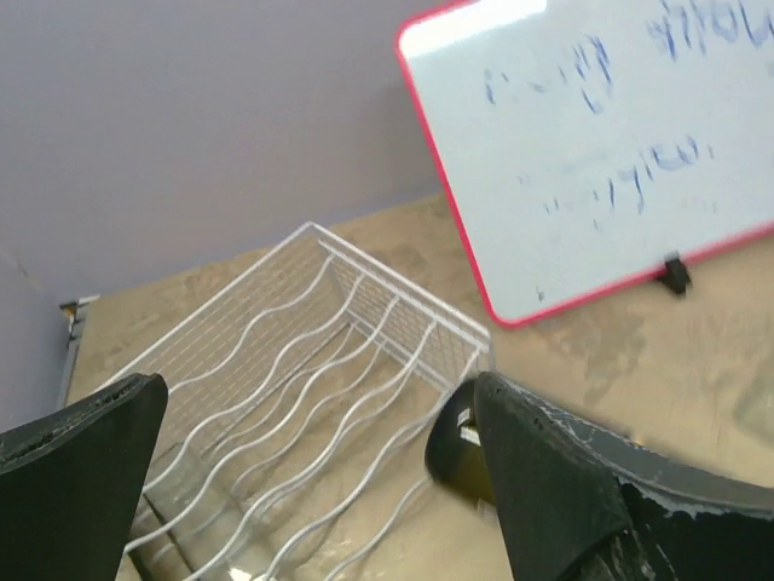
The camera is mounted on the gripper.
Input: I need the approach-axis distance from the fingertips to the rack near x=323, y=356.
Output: 24.3 cm
